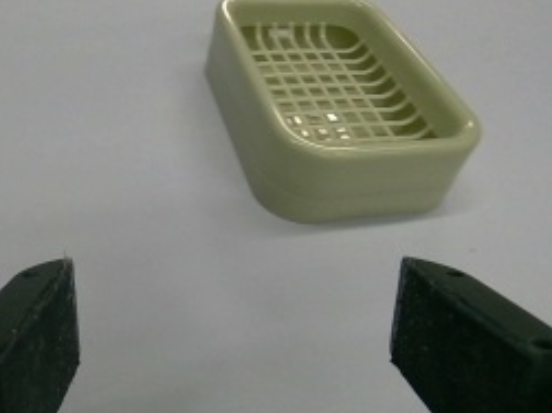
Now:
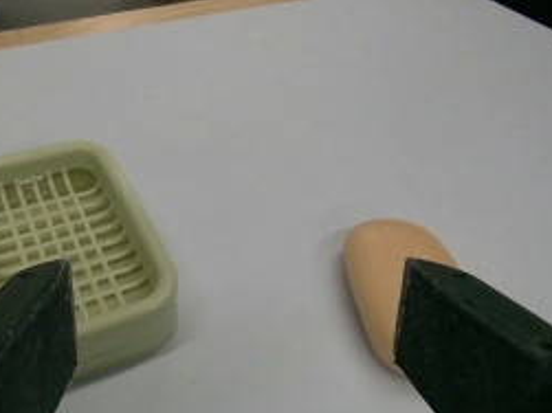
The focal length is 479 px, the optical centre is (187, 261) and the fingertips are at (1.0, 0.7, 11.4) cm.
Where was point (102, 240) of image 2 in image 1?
[370, 93]
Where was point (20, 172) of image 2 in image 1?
[283, 15]
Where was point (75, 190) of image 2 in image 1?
[333, 46]
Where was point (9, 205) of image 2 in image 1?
[266, 47]
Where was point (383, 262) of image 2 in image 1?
out of view
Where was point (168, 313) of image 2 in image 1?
[453, 165]
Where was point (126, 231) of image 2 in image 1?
[401, 88]
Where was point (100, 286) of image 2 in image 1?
[373, 129]
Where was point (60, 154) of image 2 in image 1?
[326, 4]
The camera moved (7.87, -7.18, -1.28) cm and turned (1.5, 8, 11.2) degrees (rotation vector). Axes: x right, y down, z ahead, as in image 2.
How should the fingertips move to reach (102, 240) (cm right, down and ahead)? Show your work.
Match in image 1: (370, 93)
Lens distortion: small
Corrected for the turn = (370, 93) rotated by (-1.5, -8, -11.2) degrees = (263, 88)
Disparity in x = 263 − 102 = 161 px
Pixels from centre = 263 − 187 = 76 px
Depth = (focal length × move right − pixels from centre × move ahead) / disparity = (479 × 7.87 − 76 × (-1.28)) / 161 = (3769.73 − (-97.28)) / 161 = 3867.01 / 161 = 24.0 cm
Right of the camera = (x − centre x) × depth / focal length = (102 − 187) × 24.0 / 479 = -4.3 cm
Down from the camera = (y − centre y) × depth / focal length = (240 − 261) × 24.0 / 479 = -1.1 cm
Offset = (right, down, depth) − fingertips = (-4.3, -1.1, 24.0) − (1.0, 0.7, 11.4) = (-5.3, -1.8, 12.6) cm
Is that point where the fingertips would close? no
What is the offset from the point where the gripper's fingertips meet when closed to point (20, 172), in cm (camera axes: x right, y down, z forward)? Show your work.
Match in image 1: (283, 15)
Lens distortion: small
Corrected for the turn = (283, 15) rotated by (-1.5, -8, -11.2) degrees = (168, 26)
Disparity in x = 168 − 20 = 148 px
Pixels from centre = 168 − 187 = -19 px
Depth = (focal length × move right − pixels from centre × move ahead) / disparity = (479 × 7.87 − (-19) × (-1.28)) / 148 = (3769.73 − 24.32) / 148 = 3745.41 / 148 = 25.3 cm
Right of the camera = (x − centre x) × depth / focal length = (20 − 187) × 25.3 / 479 = -8.8 cm
Down from the camera = (y − centre y) × depth / focal length = (172 − 261) × 25.3 / 479 = -4.7 cm
Offset = (right, down, depth) − fingertips = (-8.8, -4.7, 25.3) − (1.0, 0.7, 11.4) = (-9.8, -5.4, 13.9) cm
Is that point where the fingertips would close? no
